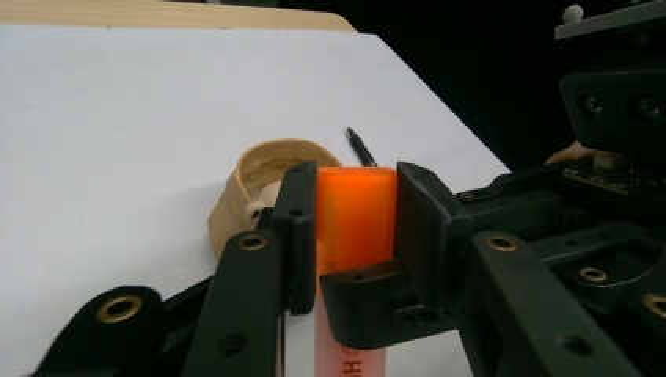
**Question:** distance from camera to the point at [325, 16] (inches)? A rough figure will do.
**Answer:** 23 inches or so.

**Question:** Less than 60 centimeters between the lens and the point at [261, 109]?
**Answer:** yes

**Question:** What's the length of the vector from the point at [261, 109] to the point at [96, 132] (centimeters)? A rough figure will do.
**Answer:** About 15 centimeters apart.

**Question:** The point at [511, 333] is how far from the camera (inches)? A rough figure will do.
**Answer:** I'd say 2 inches.

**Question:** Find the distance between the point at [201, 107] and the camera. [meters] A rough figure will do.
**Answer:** The depth is 0.33 meters.

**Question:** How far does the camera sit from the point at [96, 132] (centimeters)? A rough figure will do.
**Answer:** It's 27 centimeters away.

